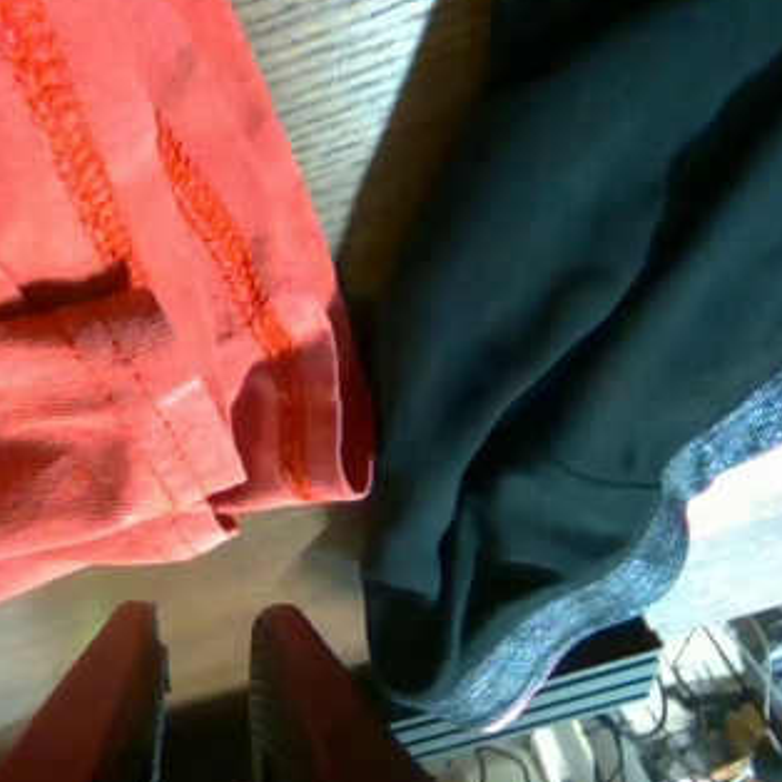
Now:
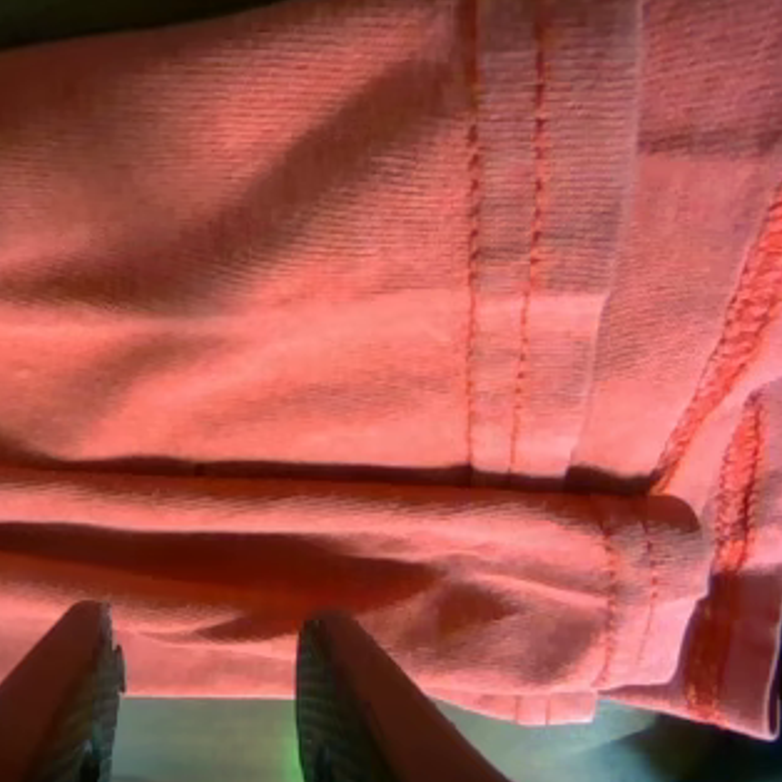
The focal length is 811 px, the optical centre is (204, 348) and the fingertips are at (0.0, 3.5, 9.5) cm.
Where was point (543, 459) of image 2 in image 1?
out of view
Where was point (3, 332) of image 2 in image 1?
out of view
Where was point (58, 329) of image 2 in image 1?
out of view
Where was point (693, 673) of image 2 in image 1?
[286, 460]
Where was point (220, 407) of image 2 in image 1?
out of view
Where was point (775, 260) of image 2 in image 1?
out of view
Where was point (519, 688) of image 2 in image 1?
[93, 530]
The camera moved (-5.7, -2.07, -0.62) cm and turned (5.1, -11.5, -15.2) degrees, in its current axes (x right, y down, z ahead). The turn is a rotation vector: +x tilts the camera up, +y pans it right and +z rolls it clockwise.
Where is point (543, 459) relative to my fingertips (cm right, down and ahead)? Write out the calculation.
Match in image 1: out of view, so can't triangulate
Estimated depth ≈ 12.0 cm
Right of the camera = (x - centre x) * depth / focal length = (543 - 204) * 12.0 / 811 = 5.0 cm
Down from the camera = (y - centre y) * depth / focal length = (459 - 348) * 12.0 / 811 = 1.6 cm
From the fingertips = (right, down, depth) - fingertips = (5.0, 1.6, 12.0) - (0.0, 3.5, 9.5) = (5.0, -1.9, 2.5) cm
Is that point where the fingertips would close? no
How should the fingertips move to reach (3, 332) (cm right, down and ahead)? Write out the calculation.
Match in image 1: out of view, so can't triangulate
Estimated depth ≈ 12.6 cm
Right of the camera = (x - centre x) * depth / focal length = (3 - 204) * 12.6 / 811 = -3.1 cm
Down from the camera = (y - centre y) * depth / focal length = (332 - 348) * 12.6 / 811 = -0.2 cm
From the fingertips = (right, down, depth) - fingertips = (-3.1, -0.2, 12.6) - (0.0, 3.5, 9.5) = (-3.1, -3.7, 3.1) cm
Is that point where the fingertips would close? no
